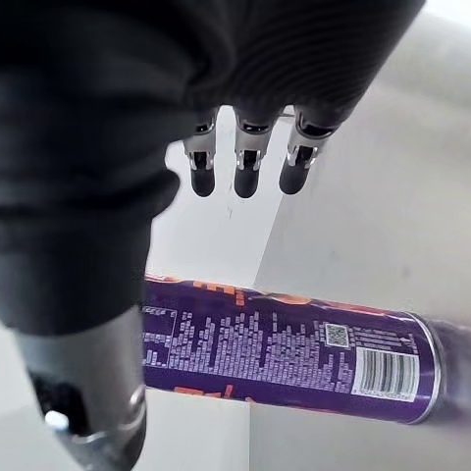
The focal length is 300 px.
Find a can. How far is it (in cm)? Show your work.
Pixel: (230, 342)
Edge pixels: (283, 406), (299, 296)
Apparent size = sqrt((299 - 283)^2 + (406 - 296)^2) = 111 px
Real size: about 6.2 cm
Distance from the camera = focal length * real size / apparent size = 300 * 6.2 / 111 = 16.8 cm
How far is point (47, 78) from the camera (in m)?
0.040
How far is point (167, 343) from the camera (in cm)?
15.3
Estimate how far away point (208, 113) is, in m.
0.115
